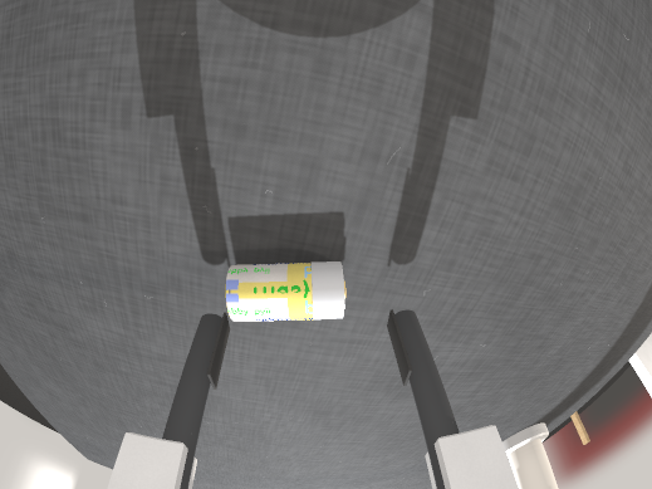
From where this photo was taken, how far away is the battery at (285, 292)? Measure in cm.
The distance from the camera to the battery at (285, 292) is 12.2 cm.

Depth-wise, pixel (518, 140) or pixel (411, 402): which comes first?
When pixel (518, 140) and pixel (411, 402) are compared by distance to the camera, the closer is pixel (518, 140).

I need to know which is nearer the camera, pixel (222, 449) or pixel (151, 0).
Looking at pixel (222, 449) and pixel (151, 0), the camera sits closer to pixel (151, 0).

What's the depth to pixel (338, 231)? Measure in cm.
The scene depth at pixel (338, 231) is 13.5 cm.

